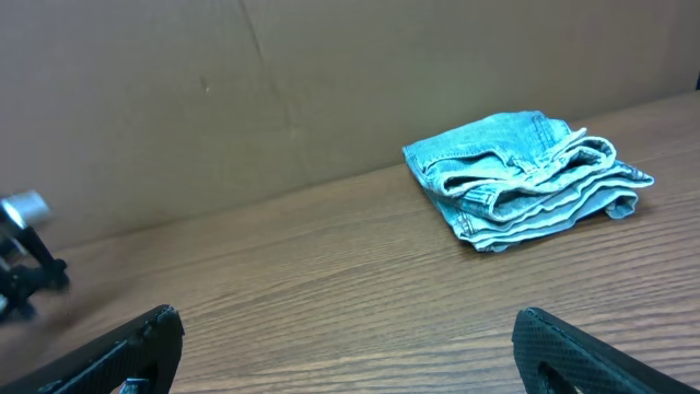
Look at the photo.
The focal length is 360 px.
Lateral offset, tool tip to the denim seen at (509,203)? Use millimetres. Reply in plain English.
Answer:
The lateral offset of the denim seen at (509,203) from the gripper fingertips is 164mm right.
Tell me the distance from the camera to the denim seen at (509,203). Use millimetres. Reply in plain English.
Answer:
From the lens, the denim seen at (509,203) is about 362mm away.
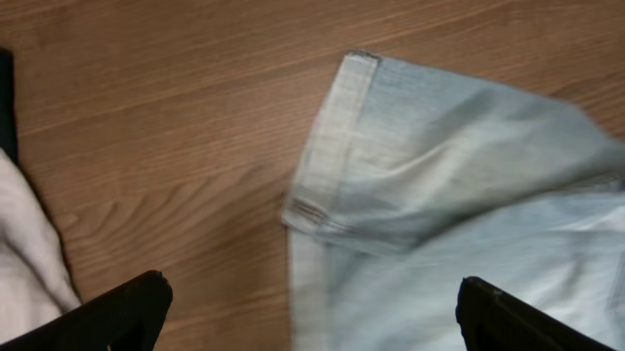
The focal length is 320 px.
Lateral offset, tool tip to the denim seen at (445,191)? Use millimetres. Reply in plain English.
Answer:
The lateral offset of the denim seen at (445,191) from the gripper fingertips is 135mm right.
Tell me the distance from the camera to the beige garment seen at (37,295). Use millimetres. Reply in plain English.
Answer:
From the lens, the beige garment seen at (37,295) is about 266mm away.
